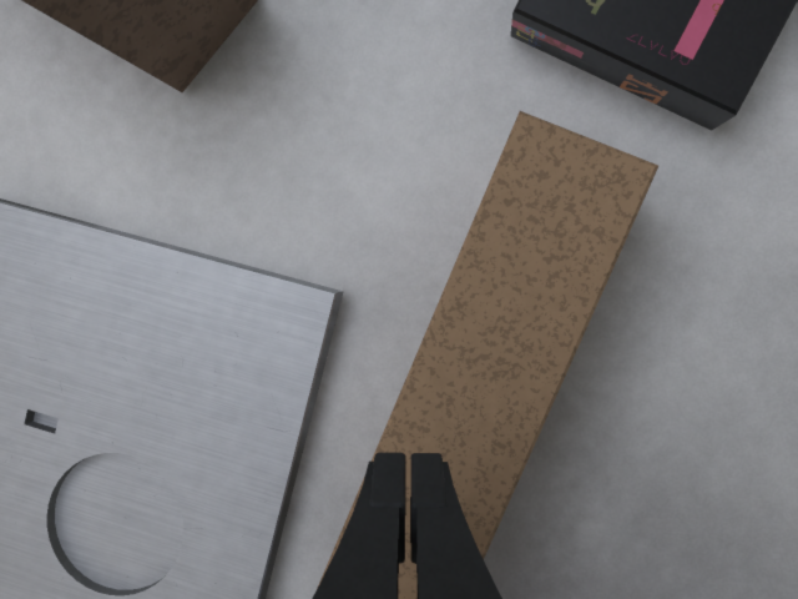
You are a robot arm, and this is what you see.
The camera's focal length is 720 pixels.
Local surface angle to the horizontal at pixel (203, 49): 90°
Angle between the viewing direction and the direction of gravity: 7°
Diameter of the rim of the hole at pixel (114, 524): 4 centimetres
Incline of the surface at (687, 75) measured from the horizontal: 0°
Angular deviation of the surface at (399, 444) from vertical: 90°
